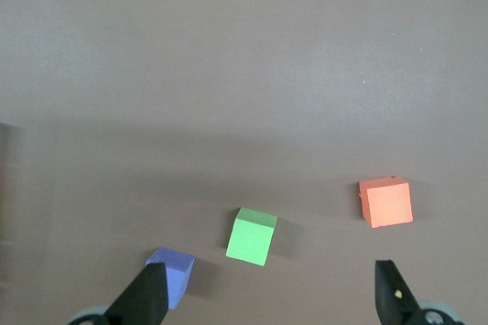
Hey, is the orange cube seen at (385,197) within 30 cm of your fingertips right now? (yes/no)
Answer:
No
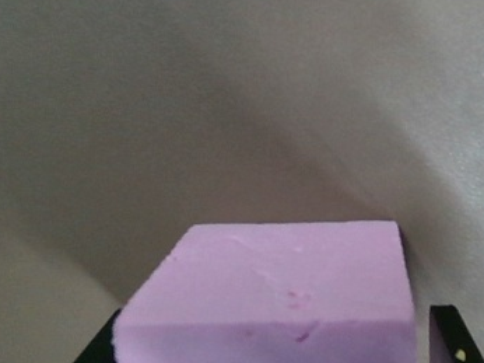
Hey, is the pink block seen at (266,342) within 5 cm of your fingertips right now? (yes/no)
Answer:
No
